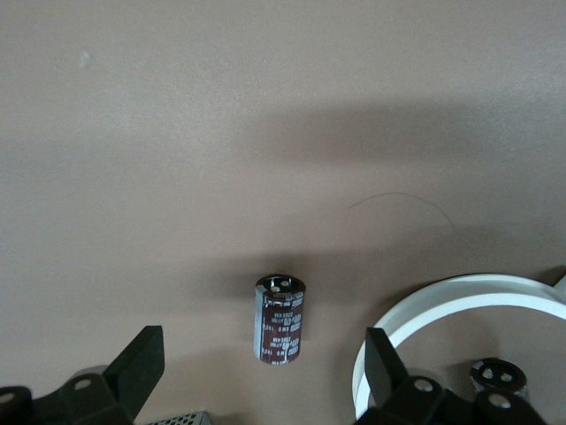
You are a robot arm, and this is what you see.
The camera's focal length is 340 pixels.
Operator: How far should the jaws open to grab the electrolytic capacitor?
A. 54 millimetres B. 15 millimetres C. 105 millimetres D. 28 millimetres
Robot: D
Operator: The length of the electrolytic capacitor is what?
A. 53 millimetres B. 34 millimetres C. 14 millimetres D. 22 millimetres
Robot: A
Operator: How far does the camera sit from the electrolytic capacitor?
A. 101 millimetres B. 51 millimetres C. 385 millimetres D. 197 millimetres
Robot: D
